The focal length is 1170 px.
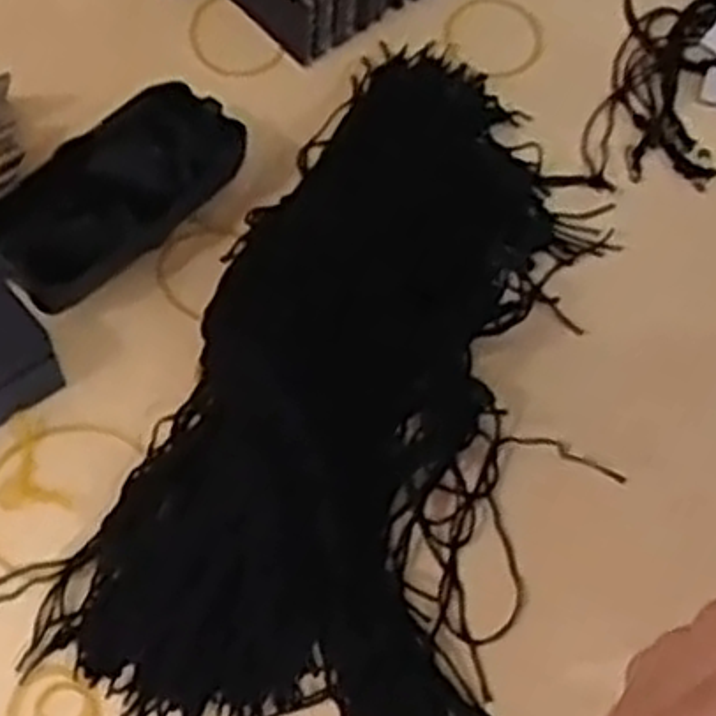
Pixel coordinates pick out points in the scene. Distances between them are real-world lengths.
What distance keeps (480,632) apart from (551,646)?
2.3cm

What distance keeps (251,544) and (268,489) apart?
0.82 inches

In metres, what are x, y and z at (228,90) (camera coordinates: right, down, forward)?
(-0.056, -0.112, 0.512)

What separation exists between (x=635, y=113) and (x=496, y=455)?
7.12 inches

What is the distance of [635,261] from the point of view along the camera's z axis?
472 mm

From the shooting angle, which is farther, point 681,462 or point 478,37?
point 478,37

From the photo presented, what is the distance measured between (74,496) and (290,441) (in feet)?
0.255

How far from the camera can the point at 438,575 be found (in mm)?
390

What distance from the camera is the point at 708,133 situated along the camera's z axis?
1.651ft

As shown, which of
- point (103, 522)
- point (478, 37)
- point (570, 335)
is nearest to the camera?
point (103, 522)

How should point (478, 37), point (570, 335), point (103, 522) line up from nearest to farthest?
1. point (103, 522)
2. point (570, 335)
3. point (478, 37)

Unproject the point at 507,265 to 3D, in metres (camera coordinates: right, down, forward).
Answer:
(0.057, -0.035, 0.468)

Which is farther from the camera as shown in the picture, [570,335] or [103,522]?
[570,335]

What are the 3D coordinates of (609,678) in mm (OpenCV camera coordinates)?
(81, 104, 377)

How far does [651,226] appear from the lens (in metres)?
0.483

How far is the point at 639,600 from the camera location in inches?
15.42

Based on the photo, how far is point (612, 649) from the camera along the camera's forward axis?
38.3 centimetres

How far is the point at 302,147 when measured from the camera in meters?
0.498

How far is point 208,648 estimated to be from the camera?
36.4 cm

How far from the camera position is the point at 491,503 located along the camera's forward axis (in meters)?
0.405

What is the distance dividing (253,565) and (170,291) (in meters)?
0.126

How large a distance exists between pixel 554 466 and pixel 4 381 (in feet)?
0.643
